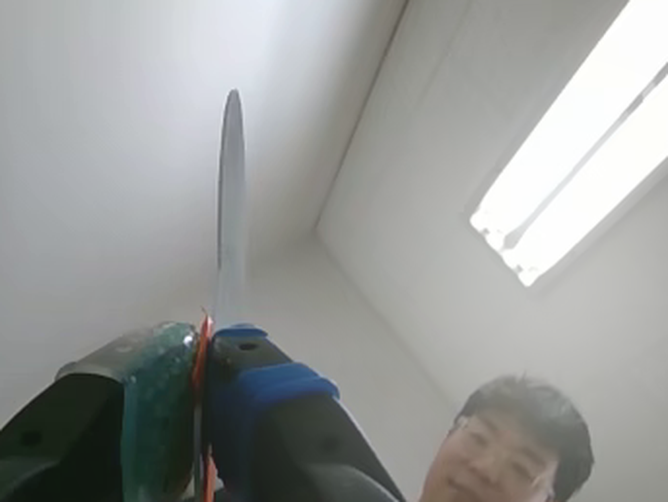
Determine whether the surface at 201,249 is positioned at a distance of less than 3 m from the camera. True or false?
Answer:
true
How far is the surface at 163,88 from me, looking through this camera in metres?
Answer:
1.53
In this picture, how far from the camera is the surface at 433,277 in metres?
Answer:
2.19
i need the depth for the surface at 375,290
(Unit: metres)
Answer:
2.47
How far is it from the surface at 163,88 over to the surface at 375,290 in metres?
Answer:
1.14
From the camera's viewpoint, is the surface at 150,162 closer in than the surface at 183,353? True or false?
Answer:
false
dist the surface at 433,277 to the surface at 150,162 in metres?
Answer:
0.89
